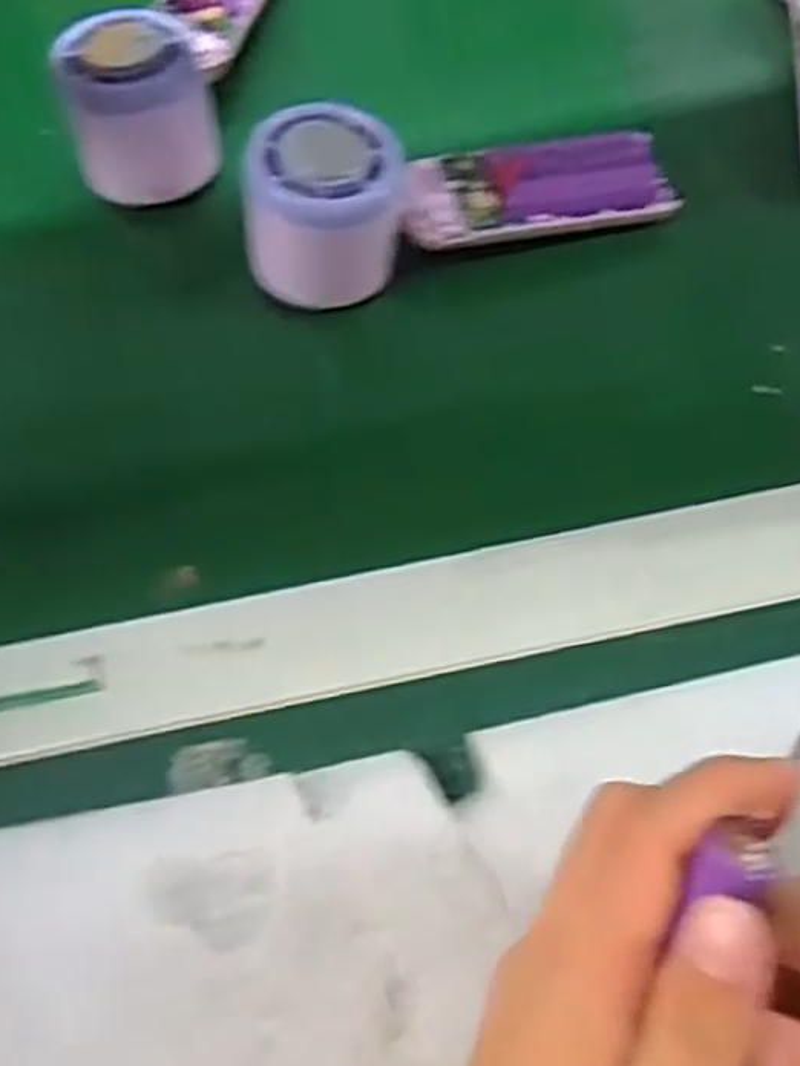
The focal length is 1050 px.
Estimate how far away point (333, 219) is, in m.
0.381
